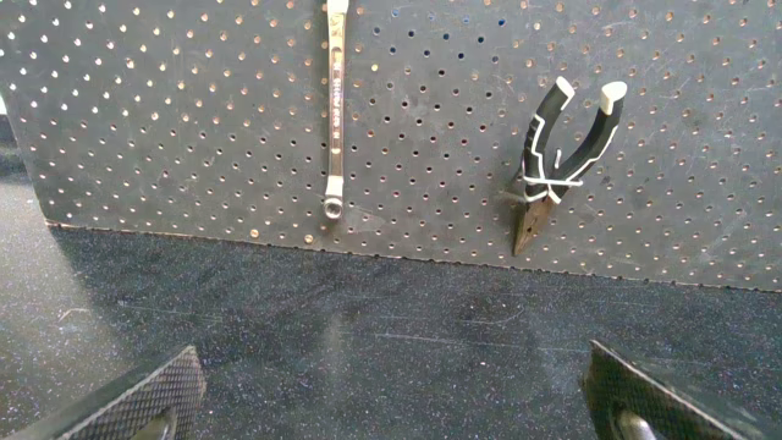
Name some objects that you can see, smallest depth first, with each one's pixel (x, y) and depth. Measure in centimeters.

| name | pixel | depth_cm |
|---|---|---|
| black and white pliers | [545, 188] | 30.8 |
| silver metal wrench | [337, 133] | 32.8 |
| black pegboard | [202, 117] | 33.3 |

